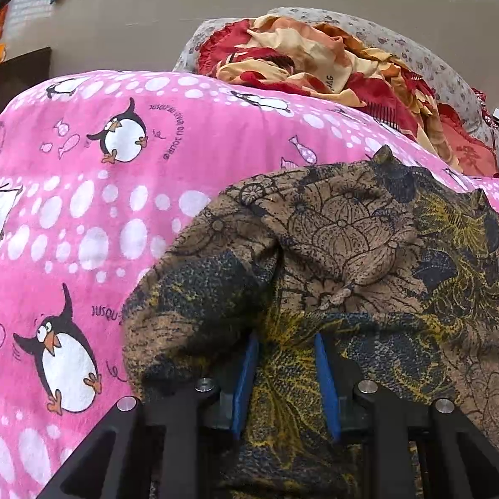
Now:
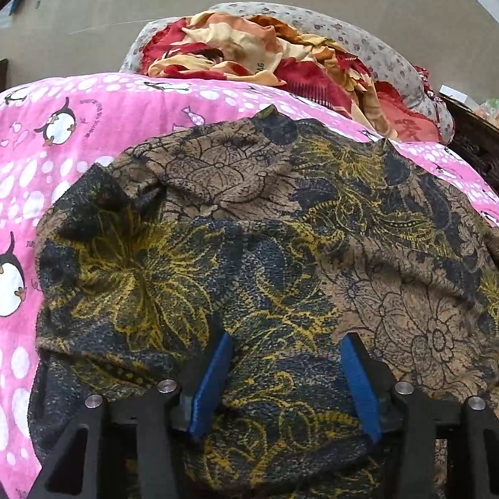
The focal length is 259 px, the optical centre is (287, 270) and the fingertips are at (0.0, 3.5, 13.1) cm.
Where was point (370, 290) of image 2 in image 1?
[480, 373]
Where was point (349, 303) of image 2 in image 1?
[468, 388]
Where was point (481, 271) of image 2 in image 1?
out of view
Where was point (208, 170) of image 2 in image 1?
[331, 229]
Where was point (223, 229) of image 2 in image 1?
[357, 325]
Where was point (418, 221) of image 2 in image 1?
out of view
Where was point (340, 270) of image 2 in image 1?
[458, 356]
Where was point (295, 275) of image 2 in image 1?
[426, 364]
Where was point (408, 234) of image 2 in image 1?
out of view
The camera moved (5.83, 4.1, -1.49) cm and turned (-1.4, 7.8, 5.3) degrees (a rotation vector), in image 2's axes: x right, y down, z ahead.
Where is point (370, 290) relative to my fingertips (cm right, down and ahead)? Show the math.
Match in image 1: (480, 373)
Lens distortion: too large to triangulate
Depth ≈ 15.3 cm
Right of the camera ≈ 5.1 cm
Down from the camera ≈ 1.2 cm
Offset = (right, down, depth) − fingertips = (5.1, 1.2, 15.3) − (0.0, 3.5, 13.1) = (5.1, -2.3, 2.2) cm
Would closing now pinch that exact spot? no
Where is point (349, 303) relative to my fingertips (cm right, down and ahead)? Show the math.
Match in image 1: (468, 388)
Lens distortion: too large to triangulate
Depth ≈ 14.3 cm
Right of the camera ≈ 3.6 cm
Down from the camera ≈ 1.9 cm
Offset = (right, down, depth) − fingertips = (3.6, 1.9, 14.3) − (0.0, 3.5, 13.1) = (3.6, -1.6, 1.2) cm
Would closing now pinch that exact spot? no
